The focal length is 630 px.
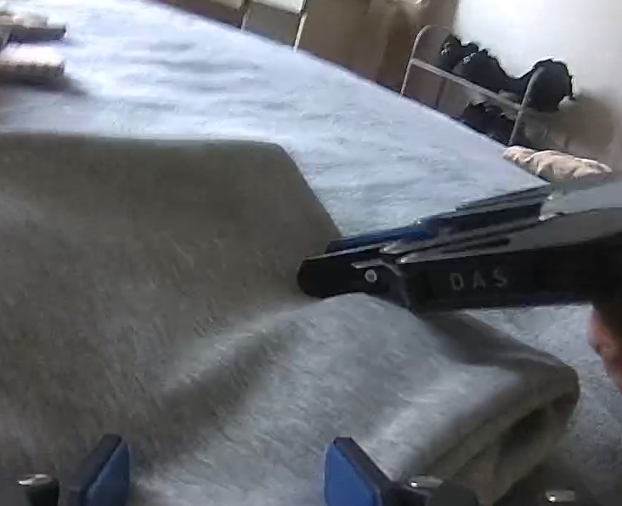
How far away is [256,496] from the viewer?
5.60 inches

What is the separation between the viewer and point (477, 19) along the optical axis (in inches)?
79.68

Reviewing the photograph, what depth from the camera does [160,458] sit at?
0.152 metres

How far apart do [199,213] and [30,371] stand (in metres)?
0.111

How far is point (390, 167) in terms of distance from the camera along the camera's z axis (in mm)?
576

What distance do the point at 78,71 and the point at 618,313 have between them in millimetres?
625

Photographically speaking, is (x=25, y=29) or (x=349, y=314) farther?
(x=25, y=29)

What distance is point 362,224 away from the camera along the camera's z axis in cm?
41.5

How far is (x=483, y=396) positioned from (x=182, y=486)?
8.5 centimetres

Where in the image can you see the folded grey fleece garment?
(70, 270)

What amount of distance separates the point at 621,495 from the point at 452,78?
72.61 inches

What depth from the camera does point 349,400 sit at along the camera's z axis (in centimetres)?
18.2

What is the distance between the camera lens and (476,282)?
20.5 centimetres

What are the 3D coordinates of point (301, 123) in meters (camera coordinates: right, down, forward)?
(-0.008, -0.135, 0.655)

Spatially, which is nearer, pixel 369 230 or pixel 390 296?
pixel 390 296

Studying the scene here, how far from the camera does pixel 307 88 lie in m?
0.856

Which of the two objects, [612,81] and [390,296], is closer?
[390,296]

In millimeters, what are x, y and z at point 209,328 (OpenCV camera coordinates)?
(-33, 24, 202)
